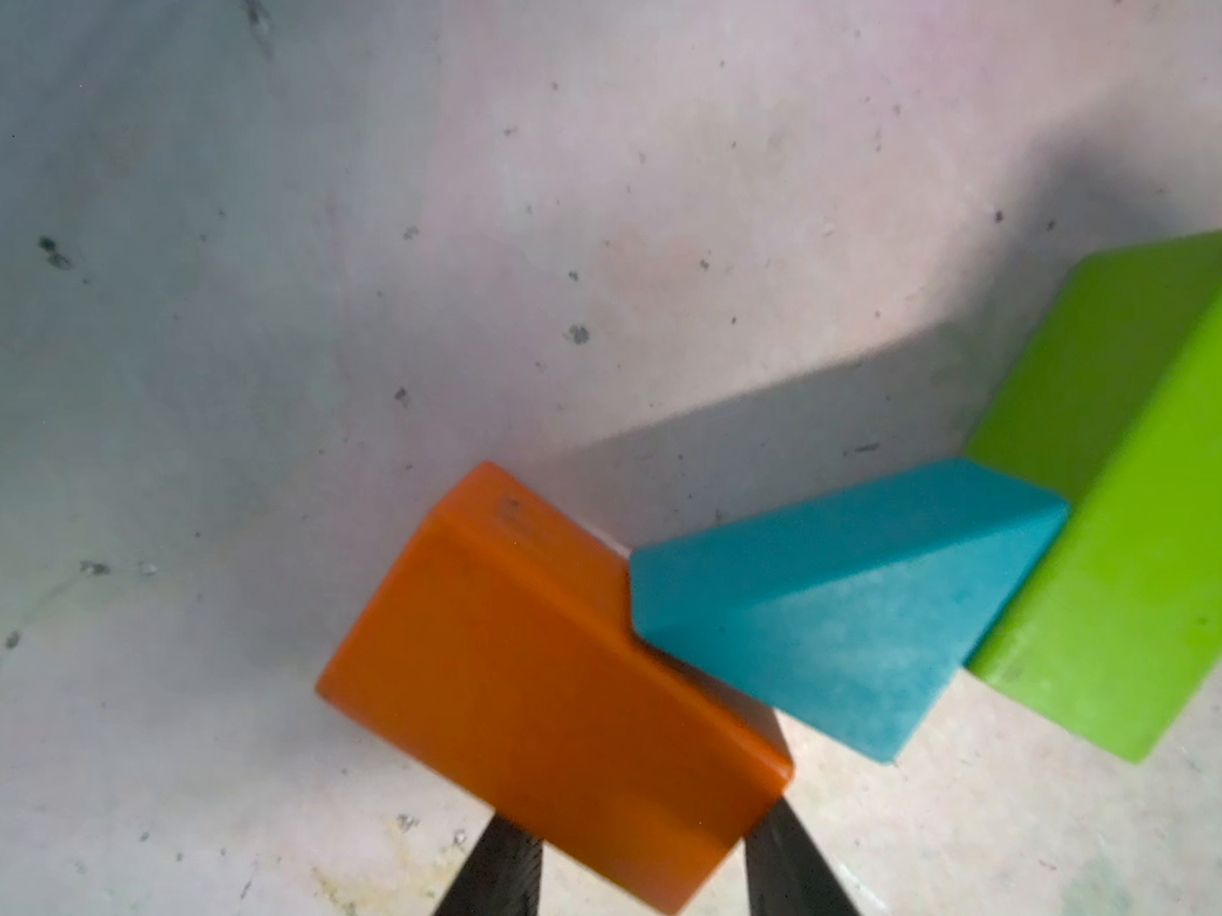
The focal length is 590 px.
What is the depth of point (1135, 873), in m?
0.118
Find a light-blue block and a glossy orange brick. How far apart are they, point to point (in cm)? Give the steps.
Light-blue block: pixel (830, 603), depth ≈ 7.5 cm
Glossy orange brick: pixel (627, 799), depth ≈ 7.9 cm
Gap across the image ≈ 3.6 cm
Depth gap = 7.9 - 7.5 = 0.4 cm
Total distance = √(gap across the image² + depth gap²) = √(3.6² + 0.4²) = 3.6 cm
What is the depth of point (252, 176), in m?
0.088
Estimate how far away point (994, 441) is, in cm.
9.2
